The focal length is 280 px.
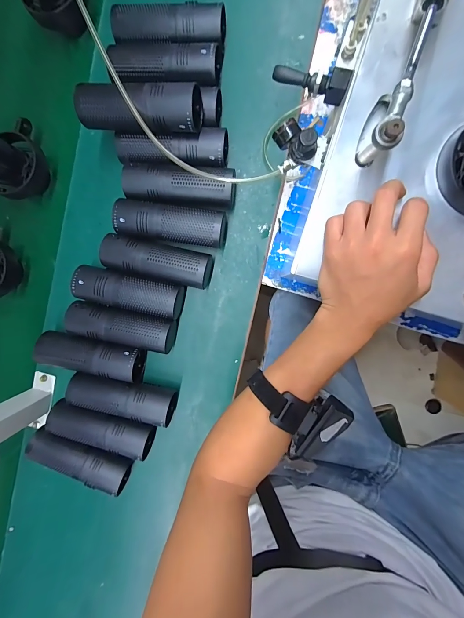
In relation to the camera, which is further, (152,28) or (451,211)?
(152,28)

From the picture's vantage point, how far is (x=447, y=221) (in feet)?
0.92

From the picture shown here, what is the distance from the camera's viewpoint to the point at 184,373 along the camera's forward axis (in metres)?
0.48

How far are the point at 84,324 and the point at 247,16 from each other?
54.4 centimetres

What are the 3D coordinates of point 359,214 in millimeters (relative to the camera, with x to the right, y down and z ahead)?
(115, -87, 256)

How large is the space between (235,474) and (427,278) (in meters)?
0.26

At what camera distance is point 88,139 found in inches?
17.45

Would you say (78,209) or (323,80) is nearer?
(323,80)

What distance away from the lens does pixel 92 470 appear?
445mm

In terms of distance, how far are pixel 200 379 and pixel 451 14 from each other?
0.52 metres

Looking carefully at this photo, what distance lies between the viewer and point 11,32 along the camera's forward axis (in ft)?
1.52

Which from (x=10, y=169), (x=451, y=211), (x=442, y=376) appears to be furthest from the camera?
(x=442, y=376)

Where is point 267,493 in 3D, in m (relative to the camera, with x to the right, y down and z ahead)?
(0.048, 0.258, 0.418)

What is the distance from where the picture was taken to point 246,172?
0.43 metres

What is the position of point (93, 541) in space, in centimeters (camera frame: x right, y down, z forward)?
(-25.0, 41.6, 52.7)

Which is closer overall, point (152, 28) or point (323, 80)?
point (323, 80)

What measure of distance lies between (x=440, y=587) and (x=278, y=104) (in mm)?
677

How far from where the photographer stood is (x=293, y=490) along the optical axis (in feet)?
1.38

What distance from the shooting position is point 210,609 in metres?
0.21

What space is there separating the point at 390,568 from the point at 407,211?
39.6 cm

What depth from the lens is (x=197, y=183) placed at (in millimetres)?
387

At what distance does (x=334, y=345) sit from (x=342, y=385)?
24.5 cm

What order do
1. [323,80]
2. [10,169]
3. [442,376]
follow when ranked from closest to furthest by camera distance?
1. [323,80]
2. [10,169]
3. [442,376]
